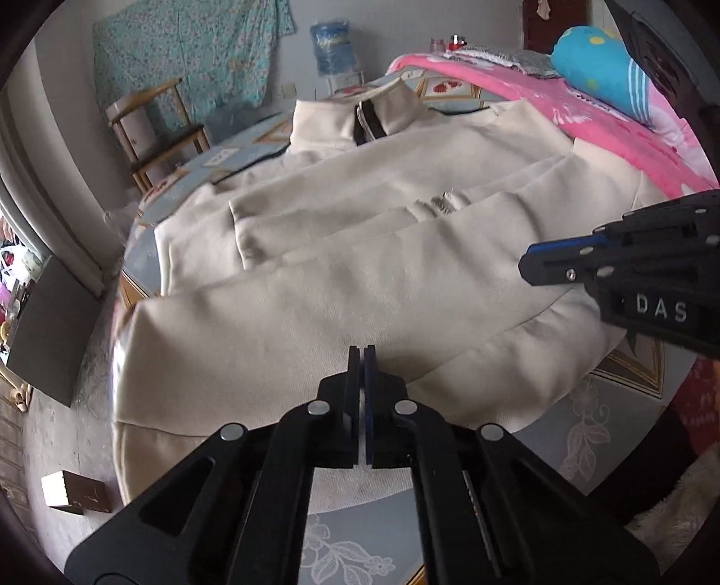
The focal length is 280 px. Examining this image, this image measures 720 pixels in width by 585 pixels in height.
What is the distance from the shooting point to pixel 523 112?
0.274 m

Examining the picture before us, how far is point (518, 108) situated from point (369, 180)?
26.1 cm

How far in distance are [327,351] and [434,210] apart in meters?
0.122

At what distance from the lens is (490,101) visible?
0.343m

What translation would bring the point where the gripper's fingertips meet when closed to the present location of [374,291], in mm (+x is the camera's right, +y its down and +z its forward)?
(6, -33, 8)

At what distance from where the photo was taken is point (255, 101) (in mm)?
1412

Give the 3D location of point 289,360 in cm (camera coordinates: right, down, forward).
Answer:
(-3.4, 3.4, 12.2)

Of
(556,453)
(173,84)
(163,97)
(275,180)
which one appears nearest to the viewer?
(556,453)

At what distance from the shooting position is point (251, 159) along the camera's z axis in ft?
1.156

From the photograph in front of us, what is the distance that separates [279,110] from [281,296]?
6.339ft

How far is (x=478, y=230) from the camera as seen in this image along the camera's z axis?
0.154m

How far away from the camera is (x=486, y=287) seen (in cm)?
13.2

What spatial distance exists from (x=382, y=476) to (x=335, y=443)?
0.169 ft

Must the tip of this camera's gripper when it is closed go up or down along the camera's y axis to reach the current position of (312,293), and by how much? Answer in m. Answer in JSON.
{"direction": "up", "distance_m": 0.032}

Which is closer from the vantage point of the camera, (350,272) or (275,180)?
(350,272)

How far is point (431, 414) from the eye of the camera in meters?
0.072

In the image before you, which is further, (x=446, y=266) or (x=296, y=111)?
(x=296, y=111)

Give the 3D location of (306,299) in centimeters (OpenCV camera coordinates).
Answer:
(-2.8, 0.6, 13.7)

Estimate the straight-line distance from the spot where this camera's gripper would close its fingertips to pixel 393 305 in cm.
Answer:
3.1

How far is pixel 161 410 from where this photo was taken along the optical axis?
11.2 cm

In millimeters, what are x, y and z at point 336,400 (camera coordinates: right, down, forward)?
(-8, 35, 82)

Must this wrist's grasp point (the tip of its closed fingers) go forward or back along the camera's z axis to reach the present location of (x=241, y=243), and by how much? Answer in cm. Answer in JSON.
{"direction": "forward", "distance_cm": 6.2}

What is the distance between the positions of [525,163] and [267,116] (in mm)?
1856

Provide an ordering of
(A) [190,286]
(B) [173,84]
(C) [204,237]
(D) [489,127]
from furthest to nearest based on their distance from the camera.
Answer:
(B) [173,84] > (D) [489,127] > (C) [204,237] > (A) [190,286]

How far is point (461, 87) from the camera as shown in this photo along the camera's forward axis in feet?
1.295

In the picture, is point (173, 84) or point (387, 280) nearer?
point (387, 280)

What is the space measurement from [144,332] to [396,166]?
0.249 m
